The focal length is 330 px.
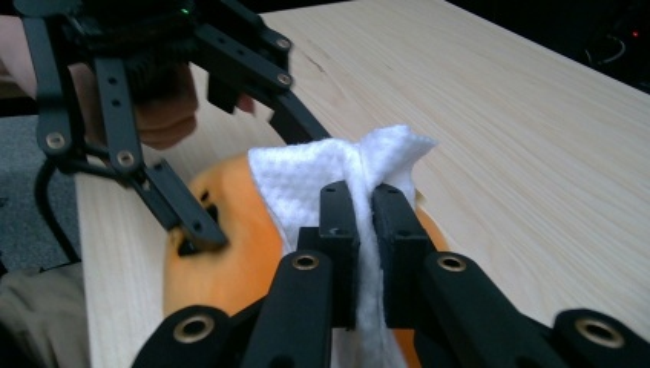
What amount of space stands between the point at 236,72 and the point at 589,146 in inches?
13.55

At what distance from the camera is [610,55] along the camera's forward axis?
1.356 m

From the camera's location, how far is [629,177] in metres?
0.293

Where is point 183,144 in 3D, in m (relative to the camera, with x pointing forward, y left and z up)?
(0.294, 0.125, 0.036)

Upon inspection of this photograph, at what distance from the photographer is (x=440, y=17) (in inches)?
21.55

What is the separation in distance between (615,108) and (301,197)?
44.1cm

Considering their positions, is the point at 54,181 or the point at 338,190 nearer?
the point at 338,190

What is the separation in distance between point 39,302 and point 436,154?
377 mm

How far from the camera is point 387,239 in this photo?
7.8cm

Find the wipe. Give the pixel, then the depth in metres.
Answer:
(345, 177), 0.109 metres

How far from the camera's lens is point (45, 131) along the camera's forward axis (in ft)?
0.385

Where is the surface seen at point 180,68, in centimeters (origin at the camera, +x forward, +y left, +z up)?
(17.9, 7.8, 6.3)

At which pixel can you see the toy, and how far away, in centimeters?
(230,246), 10.5 centimeters

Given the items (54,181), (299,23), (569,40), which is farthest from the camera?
(569,40)

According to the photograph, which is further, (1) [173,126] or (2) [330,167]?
(1) [173,126]

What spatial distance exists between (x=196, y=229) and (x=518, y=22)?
5.318ft

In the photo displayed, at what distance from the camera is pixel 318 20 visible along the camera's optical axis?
1.661 feet

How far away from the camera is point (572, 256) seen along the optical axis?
0.763ft

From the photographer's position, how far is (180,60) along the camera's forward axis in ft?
0.515
